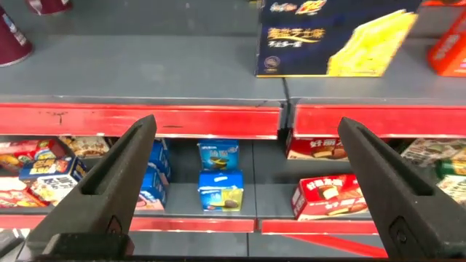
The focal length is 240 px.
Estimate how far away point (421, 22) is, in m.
0.367
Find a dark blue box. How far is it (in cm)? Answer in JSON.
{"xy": [335, 36], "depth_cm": 25.0}
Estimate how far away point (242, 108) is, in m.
0.268
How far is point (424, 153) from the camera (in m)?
0.625
